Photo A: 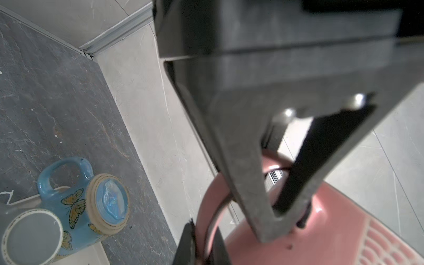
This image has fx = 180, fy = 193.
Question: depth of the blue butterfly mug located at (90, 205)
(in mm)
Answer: 223 millimeters

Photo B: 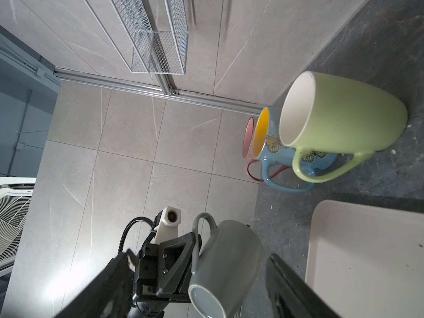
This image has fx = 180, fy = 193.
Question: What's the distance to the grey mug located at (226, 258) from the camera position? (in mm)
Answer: 221 millimeters

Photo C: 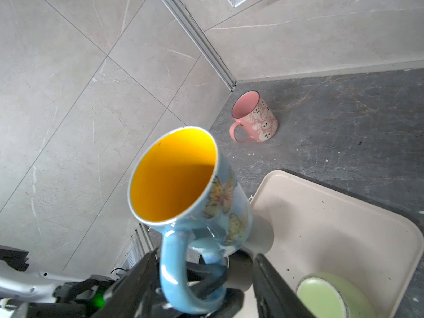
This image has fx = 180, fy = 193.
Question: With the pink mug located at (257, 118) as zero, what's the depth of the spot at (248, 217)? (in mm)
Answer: -300 millimeters

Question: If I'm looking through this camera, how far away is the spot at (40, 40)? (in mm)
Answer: 476 millimeters

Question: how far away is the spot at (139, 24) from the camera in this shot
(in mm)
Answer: 601 millimeters

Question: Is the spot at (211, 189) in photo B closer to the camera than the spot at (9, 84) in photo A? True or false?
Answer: false

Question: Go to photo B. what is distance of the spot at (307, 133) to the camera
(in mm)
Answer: 200 millimeters

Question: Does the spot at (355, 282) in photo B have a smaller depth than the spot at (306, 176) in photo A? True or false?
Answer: false

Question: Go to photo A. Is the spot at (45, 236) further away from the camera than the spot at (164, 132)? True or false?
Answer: false

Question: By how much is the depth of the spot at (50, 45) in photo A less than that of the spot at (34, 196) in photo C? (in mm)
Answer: 117 millimeters

